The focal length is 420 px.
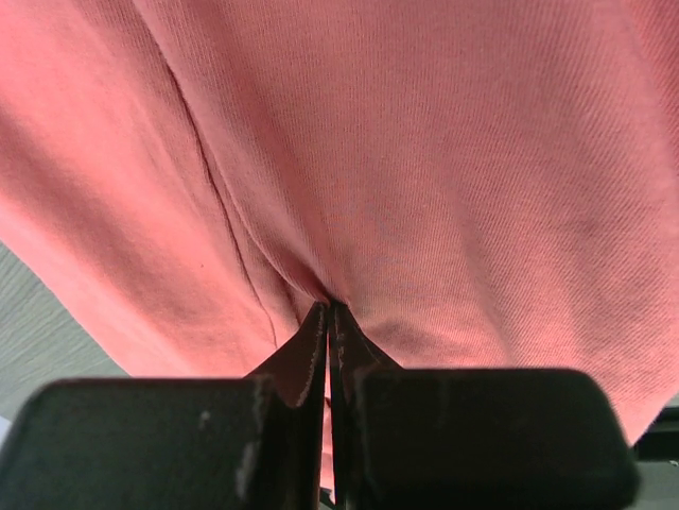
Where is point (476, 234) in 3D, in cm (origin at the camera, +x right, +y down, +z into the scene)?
(3.4, -0.6, 10.4)

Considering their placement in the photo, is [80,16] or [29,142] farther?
[29,142]

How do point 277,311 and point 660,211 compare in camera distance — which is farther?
point 277,311

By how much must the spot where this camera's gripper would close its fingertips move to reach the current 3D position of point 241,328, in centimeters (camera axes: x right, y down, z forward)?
(-3.6, 1.0, 1.7)

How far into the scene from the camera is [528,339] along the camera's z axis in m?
0.122

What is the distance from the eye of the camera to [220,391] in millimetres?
33

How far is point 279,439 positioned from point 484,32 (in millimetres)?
74

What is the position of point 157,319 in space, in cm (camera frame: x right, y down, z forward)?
(-7.3, 2.5, 16.6)

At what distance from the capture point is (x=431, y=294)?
12.3cm

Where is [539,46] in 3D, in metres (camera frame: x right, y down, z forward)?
(0.035, -0.037, 0.073)

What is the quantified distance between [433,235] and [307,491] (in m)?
0.068

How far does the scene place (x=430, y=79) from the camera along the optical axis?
3.27 inches

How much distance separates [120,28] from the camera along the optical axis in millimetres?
93

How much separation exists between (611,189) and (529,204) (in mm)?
16

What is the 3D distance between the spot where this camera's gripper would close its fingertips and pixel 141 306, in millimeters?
76

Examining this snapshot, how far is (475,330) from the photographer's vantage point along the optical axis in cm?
12.8

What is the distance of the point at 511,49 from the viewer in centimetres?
7.5

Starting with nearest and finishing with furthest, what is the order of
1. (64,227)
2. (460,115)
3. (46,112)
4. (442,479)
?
(442,479) → (460,115) → (46,112) → (64,227)

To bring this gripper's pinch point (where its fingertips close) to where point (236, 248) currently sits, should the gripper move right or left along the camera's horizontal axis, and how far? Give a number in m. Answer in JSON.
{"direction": "left", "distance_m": 0.030}

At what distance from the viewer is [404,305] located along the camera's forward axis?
0.422 feet

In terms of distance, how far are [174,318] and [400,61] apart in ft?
0.428

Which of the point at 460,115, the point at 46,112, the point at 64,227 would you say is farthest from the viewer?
the point at 64,227

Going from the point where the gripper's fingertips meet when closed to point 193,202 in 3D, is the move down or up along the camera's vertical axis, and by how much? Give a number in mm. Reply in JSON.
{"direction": "up", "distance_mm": 35}

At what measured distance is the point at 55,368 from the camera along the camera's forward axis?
0.979ft

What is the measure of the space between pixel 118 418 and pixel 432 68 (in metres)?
0.079

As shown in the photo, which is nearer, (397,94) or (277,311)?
(397,94)

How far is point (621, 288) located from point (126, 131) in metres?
0.135
